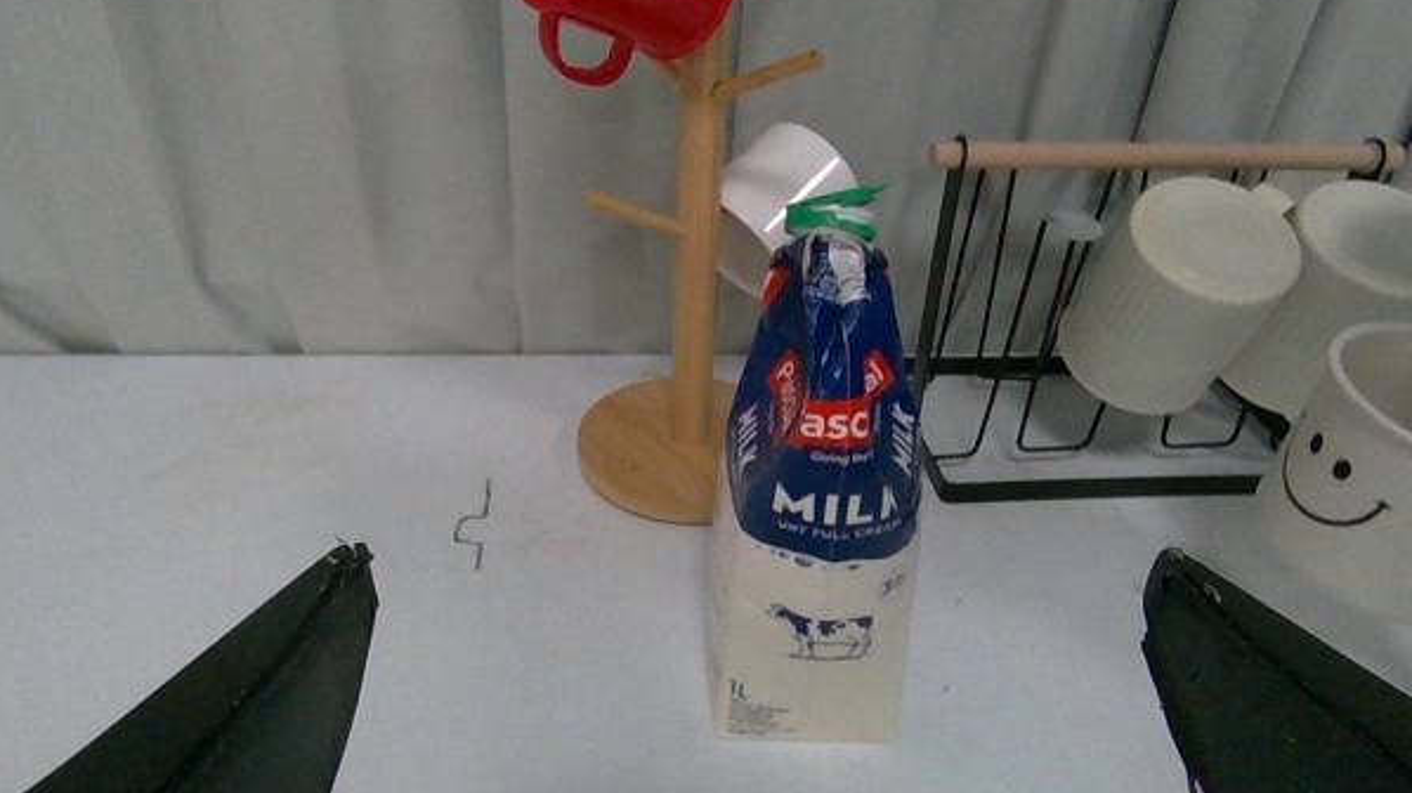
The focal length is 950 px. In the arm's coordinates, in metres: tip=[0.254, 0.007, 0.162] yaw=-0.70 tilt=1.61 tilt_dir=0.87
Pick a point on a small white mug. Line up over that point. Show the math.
Small white mug: pixel (1335, 489)
Spot straight below the gripper: below the picture
Gap right in the picture ~ 0.239 m
Gap up in the picture ~ 0.192 m
Picture right, in the arm's axes = (cos(yaw), sin(yaw)) = (cos(-0.70), sin(-0.70)) = (0.765, -0.644)
Picture up, in the arm's axes = (-sin(yaw), cos(yaw)) = (0.644, 0.765)
Move = gap right * picture right + gap up * picture up = 0.239 * (0.765, -0.644) + 0.192 * (0.644, 0.765) = (0.306, -0.007) m
Target = tip + move = (0.254, 0.007) + (0.306, -0.007) = (0.560, 0.000) m
Distance to move = sqrt(0.306**2 + (-0.007)**2) = 0.306 m
Lined up before moving (within 0.02 m)? 0.306 >= 0.02, so no
